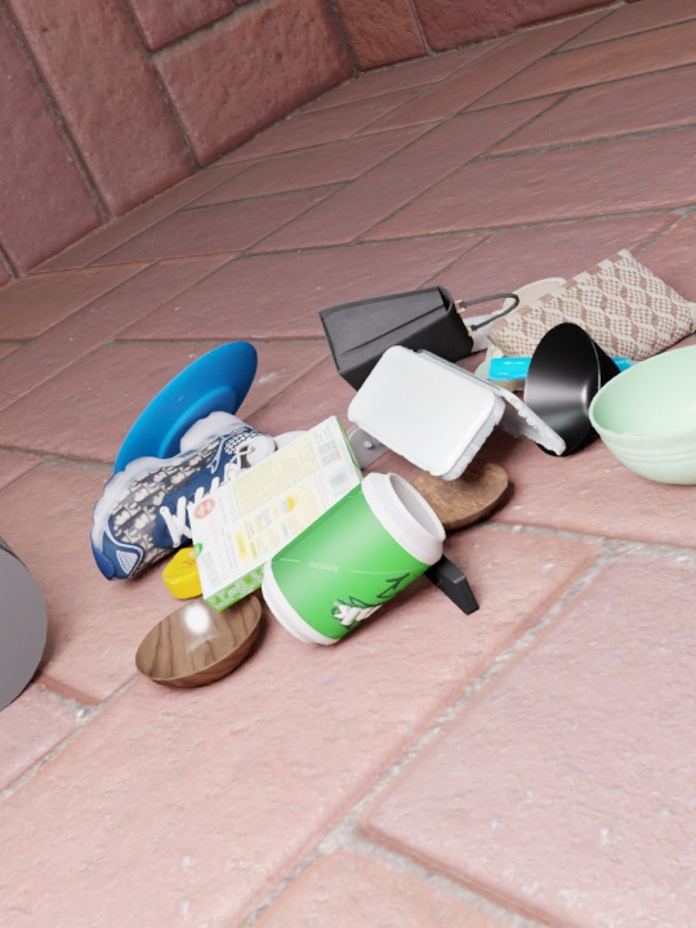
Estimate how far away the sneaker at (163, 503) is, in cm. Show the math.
Edges: (92, 549), (274, 436)
Physical size parallel to the image plane ≈ 22.5 cm
Size in pixels = sqrt((274 - 92)^2 + (549 - 436)^2) = 214 px
Focal length ≈ 1180 px
Depth = focal length * physical size / size in pixels = 1180 * 22.5 / 214 = 124.1 cm
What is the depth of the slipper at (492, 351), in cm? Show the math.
Edges: (551, 276), (504, 388)
Physical size parallel to the image plane ≈ 13.7 cm
Size in pixels = sqrt((551 - 504)^2 + (388 - 276)^2) = 121 px
Depth = focal length * physical size / size in pixels = 1180 * 13.7 / 121 = 133.6 cm
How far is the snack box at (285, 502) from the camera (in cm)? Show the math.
Edges: (196, 564), (356, 461)
Physical size parallel to the image plane ≈ 17.0 cm
Size in pixels = sqrt((356 - 196)^2 + (564 - 461)^2) = 190 px
Depth = focal length * physical size / size in pixels = 1180 * 17.0 / 190 = 105.6 cm
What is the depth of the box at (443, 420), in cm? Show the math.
Edges: (377, 361), (562, 453)
Physical size parallel to the image plane ≈ 19.7 cm
Size in pixels = sqrt((562 - 377)^2 + (453 - 361)^2) = 207 px
Depth = focal length * physical size / size in pixels = 1180 * 19.7 / 207 = 112.3 cm
